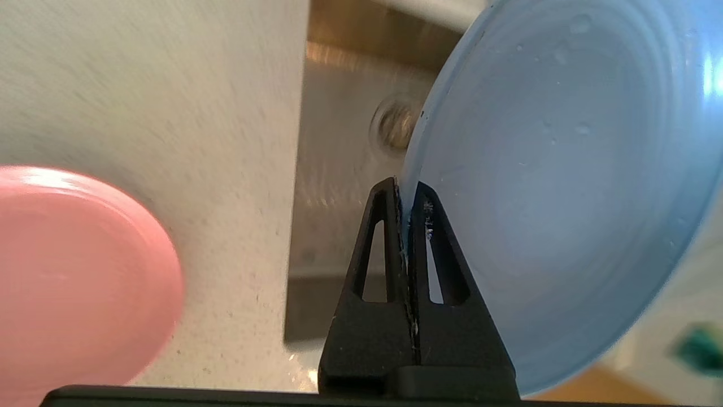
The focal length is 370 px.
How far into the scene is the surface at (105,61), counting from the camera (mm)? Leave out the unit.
298
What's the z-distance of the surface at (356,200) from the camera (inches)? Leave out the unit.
26.5
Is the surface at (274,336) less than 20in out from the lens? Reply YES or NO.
YES
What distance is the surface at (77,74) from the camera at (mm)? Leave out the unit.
290
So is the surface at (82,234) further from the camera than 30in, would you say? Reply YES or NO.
NO
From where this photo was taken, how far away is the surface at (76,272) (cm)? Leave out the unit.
31.9
